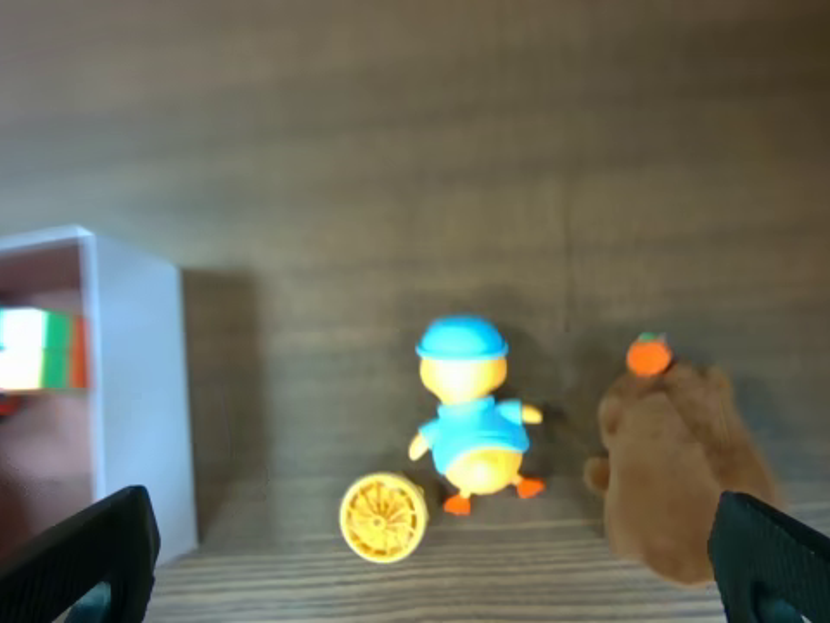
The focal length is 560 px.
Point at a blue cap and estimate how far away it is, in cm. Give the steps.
Pixel: (464, 336)
Edges: (424, 337), (500, 337)
Size in the image = 500 − 424 = 76 px
True size ≈ 4.4 cm
Distance = focal length × true size / size in the image = 560 × 4.4 / 76 = 32.4 cm
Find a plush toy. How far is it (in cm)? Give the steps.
Pixel: (675, 435)
Edges: (605, 505), (752, 439)
Size in the image = √((752 − 605)² + (505 − 439)²) = 161 px
True size ≈ 8.1 cm
Distance = focal length × true size / size in the image = 560 × 8.1 / 161 = 28.2 cm
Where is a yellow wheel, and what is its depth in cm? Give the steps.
Pixel: (383, 511)
Edges: (383, 473), (383, 563)
Size in the image = 563 − 473 = 90 px
True size ≈ 5.1 cm
Distance = focal length × true size / size in the image = 560 × 5.1 / 90 = 31.7 cm
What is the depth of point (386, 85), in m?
0.400
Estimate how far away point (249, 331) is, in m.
0.381
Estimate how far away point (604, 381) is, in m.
0.352
